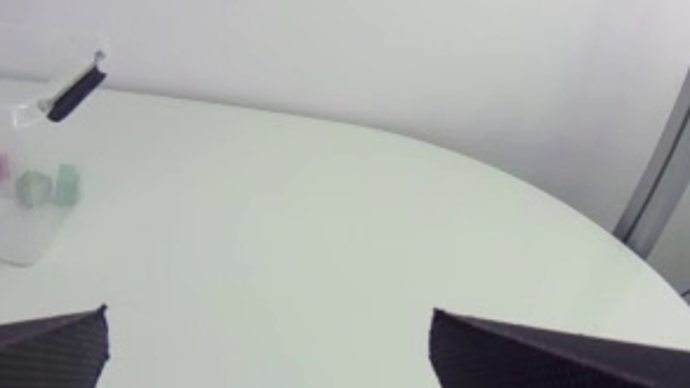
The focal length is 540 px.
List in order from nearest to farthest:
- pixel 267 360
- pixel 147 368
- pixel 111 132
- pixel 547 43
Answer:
pixel 147 368, pixel 267 360, pixel 111 132, pixel 547 43

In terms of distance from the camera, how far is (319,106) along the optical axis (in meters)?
0.83

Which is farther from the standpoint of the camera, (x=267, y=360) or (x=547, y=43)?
(x=547, y=43)

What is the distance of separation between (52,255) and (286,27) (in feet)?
1.54

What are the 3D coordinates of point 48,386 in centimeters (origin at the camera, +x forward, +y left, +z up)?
(7.2, 4.6, -3.1)

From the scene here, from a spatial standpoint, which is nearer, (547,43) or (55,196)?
(55,196)

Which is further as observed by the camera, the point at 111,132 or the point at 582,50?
the point at 582,50

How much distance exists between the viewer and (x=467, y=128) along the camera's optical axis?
0.87 m

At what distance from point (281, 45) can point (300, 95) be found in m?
0.09

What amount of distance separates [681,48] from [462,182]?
0.52 metres

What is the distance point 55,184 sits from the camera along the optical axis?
44.8 cm

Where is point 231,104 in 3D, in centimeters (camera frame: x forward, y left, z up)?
(81.7, 17.5, 14.0)

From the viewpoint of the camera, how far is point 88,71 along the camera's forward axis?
0.43m

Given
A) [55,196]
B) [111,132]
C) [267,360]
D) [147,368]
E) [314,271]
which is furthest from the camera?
[111,132]

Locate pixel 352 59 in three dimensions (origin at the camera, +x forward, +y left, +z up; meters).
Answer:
(0.793, -0.013, 0.202)

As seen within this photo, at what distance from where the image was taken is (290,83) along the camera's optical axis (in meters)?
0.81

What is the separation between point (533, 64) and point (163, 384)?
722 millimetres

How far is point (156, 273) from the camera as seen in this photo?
472mm

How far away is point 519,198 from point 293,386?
47.7cm

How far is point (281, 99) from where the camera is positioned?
821 millimetres

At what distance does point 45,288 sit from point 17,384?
0.42 m

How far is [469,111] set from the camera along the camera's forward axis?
859 millimetres

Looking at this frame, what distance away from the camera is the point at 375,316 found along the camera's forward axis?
495mm
